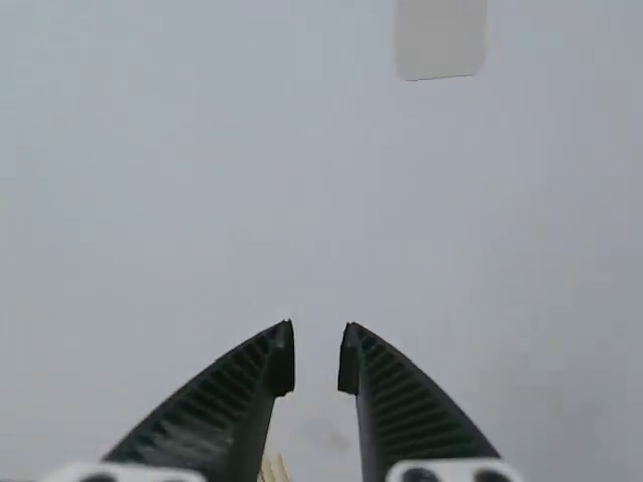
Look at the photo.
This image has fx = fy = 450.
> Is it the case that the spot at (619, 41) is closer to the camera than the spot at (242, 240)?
Yes.
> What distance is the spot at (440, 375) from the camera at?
About 36.2 centimetres from the camera.
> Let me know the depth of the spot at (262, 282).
37.4 centimetres or so.
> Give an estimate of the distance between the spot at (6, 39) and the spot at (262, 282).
They're about 26.2 centimetres apart.
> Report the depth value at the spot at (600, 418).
Somewhere near 34.1 centimetres.
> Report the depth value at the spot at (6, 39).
Approximately 33.1 centimetres.
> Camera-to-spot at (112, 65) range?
Depth: 33.1 centimetres.
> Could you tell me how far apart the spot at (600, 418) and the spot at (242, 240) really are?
~30.6 centimetres
